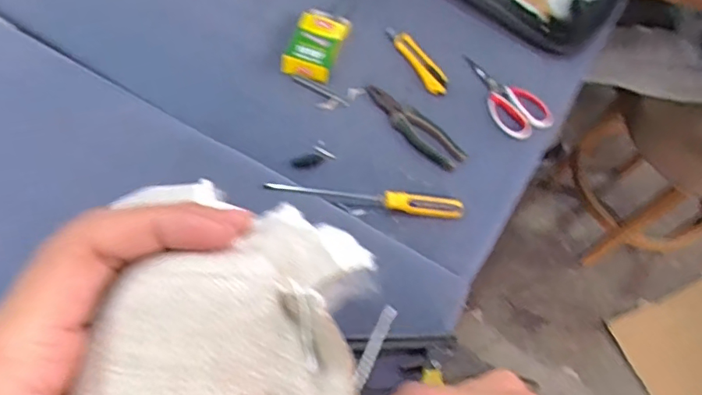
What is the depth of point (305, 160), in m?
0.769
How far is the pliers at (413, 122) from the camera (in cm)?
83.1
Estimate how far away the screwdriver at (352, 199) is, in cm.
73.4
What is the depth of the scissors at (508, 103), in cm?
89.5
